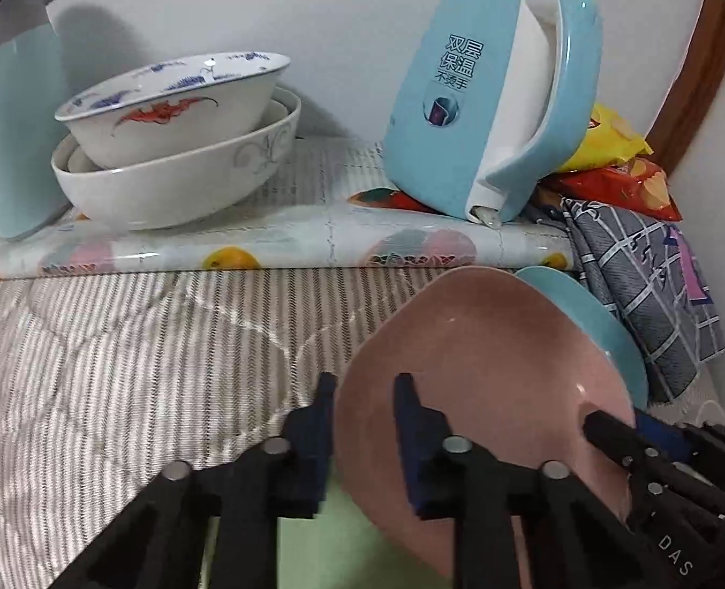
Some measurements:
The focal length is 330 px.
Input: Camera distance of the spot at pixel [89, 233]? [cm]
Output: The spot at pixel [89, 233] sits about 17.5 centimetres away.
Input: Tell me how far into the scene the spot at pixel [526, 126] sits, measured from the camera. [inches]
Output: The camera is 6.7 inches from the spot at pixel [526, 126].
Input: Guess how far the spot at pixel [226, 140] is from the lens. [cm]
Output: Its depth is about 16.9 centimetres.
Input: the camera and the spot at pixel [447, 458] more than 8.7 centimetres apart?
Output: Nope.
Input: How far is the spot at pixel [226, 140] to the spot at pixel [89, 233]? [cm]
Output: Just about 12.6 centimetres.
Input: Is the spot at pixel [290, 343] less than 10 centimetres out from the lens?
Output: Nope.
